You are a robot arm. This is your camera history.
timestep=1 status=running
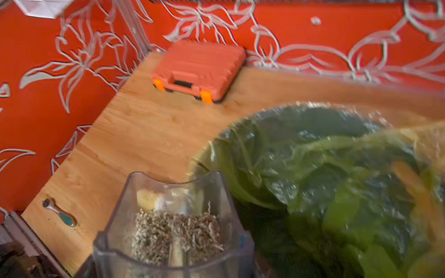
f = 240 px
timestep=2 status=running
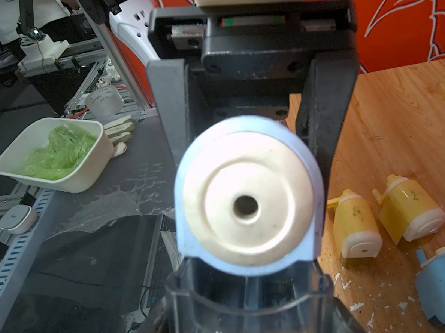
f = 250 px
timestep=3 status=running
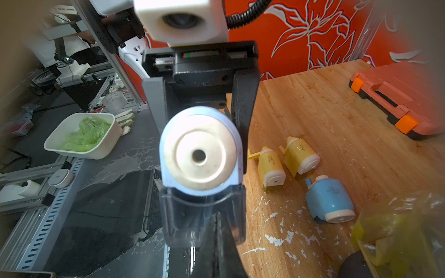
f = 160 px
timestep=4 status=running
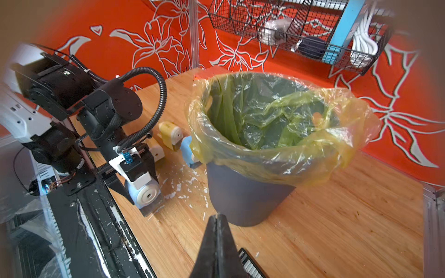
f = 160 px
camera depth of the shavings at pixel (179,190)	17.9 inches.
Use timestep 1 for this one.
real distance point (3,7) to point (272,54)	29.0 inches.
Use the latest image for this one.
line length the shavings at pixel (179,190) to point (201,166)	3.9 inches.
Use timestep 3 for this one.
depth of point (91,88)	38.4 inches.
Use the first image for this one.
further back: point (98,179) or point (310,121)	Point (98,179).
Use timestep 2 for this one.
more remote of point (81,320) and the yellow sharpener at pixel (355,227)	Point (81,320).
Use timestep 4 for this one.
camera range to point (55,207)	16.0 inches.
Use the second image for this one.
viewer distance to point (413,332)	11.4 inches.
